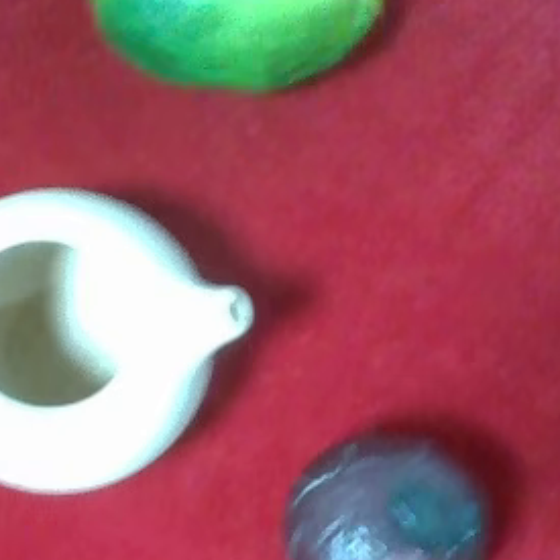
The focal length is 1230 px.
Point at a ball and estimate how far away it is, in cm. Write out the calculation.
Pixel: (389, 532)
Endpoints: (286, 534), (487, 534)
Size in the image = 487 - 286 = 201 px
Physical size ~ 5.6 cm
Depth = focal length * physical size / size in the image = 1230 * 5.6 / 201 = 34.3 cm
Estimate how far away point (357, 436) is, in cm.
39.0
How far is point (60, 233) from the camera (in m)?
0.34
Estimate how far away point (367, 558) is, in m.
0.34
